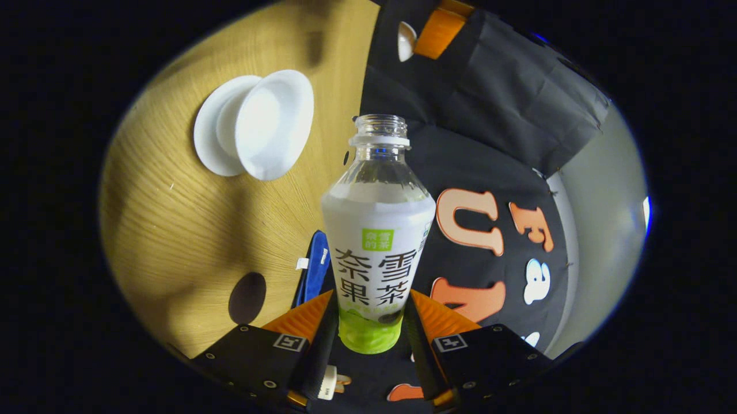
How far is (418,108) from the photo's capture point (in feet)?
2.170

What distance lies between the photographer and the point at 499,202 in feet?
2.157

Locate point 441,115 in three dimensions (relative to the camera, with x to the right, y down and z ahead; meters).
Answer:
(0.328, -0.501, 0.688)

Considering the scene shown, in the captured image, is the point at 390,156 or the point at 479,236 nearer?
the point at 390,156

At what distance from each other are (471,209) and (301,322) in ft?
2.242

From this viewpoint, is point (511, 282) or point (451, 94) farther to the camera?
point (451, 94)

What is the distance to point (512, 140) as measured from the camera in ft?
2.280

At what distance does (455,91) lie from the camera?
1.829 feet

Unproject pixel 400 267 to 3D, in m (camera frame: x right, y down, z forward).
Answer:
(0.014, 0.029, 0.082)

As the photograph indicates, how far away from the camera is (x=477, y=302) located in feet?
1.408

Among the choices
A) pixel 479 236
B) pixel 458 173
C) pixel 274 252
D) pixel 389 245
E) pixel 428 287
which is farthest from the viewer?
pixel 458 173

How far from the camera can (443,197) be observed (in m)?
0.628

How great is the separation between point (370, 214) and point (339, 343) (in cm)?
51.0

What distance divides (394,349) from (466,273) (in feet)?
1.091

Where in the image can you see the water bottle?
(376, 248)

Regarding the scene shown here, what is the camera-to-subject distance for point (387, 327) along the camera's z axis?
105 mm

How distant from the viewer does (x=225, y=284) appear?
0.492 feet

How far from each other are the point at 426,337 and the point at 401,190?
8.5 cm
